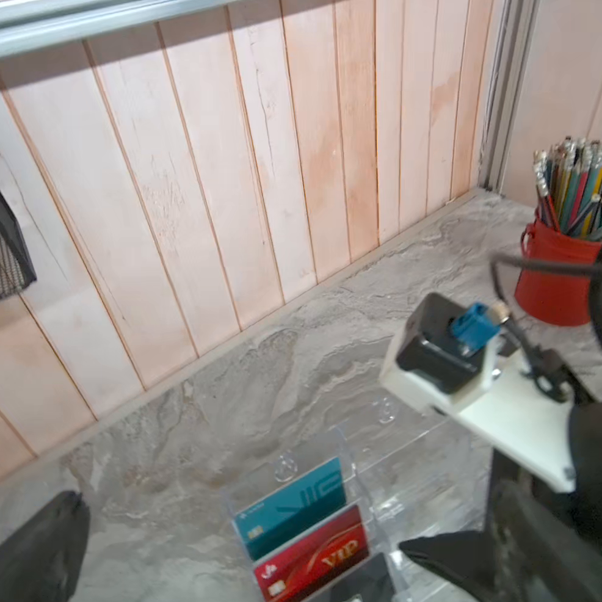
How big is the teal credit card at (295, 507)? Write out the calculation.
True span: about 8.3 cm
Edges: (241, 540), (342, 479)
Apparent span = sqrt((342 - 241)^2 + (540 - 479)^2) = 118 px
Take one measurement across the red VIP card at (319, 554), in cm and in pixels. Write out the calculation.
True span: about 8.3 cm
Edges: (262, 592), (363, 526)
Apparent span = sqrt((363 - 262)^2 + (592 - 526)^2) = 121 px
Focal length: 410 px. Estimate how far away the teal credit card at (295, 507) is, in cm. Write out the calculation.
Depth = focal length * true span / apparent span = 410 * 8.3 / 118 = 28.8 cm
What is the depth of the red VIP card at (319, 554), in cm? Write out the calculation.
Depth = focal length * true span / apparent span = 410 * 8.3 / 121 = 28.1 cm
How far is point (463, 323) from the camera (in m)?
0.176
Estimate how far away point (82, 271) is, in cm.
43.4
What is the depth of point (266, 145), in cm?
50.2
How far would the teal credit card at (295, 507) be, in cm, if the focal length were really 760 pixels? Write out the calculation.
Depth = focal length * true span / apparent span = 760 * 8.3 / 118 = 53.5 cm
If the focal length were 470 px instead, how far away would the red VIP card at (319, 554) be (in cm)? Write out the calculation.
Depth = focal length * true span / apparent span = 470 * 8.3 / 121 = 32.2 cm
